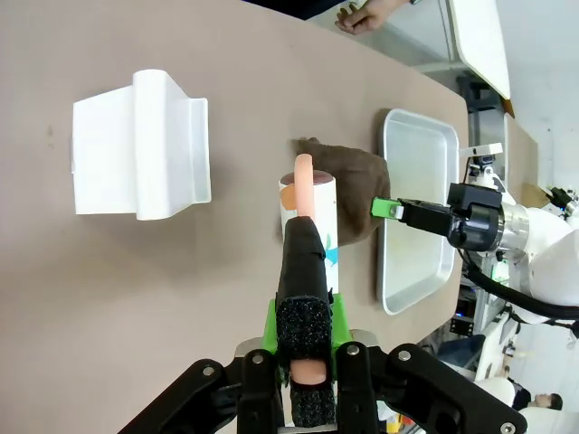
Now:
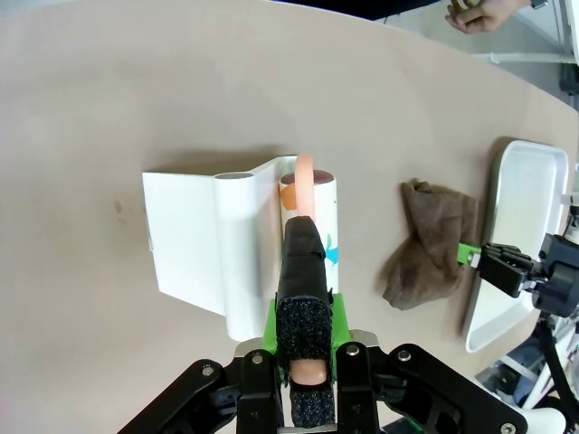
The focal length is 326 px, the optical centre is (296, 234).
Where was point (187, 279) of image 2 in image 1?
[104, 188]
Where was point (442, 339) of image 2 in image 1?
[361, 304]
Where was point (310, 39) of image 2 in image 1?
[212, 16]
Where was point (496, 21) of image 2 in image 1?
[378, 19]
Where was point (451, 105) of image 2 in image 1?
[333, 76]
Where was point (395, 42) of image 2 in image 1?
[281, 24]
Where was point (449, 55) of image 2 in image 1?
[328, 37]
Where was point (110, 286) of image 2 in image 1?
[34, 210]
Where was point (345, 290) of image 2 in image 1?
[250, 232]
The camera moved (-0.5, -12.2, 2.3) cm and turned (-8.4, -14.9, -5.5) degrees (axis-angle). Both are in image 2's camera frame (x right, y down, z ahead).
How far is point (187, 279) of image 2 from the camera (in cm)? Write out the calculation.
Same point in image 1: (104, 188)
Lens distortion: too large to triangulate
Depth ≈ 23.9 cm
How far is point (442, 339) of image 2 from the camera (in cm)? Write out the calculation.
Same point in image 1: (361, 304)
Lens distortion: too large to triangulate
Depth ≈ 49.0 cm
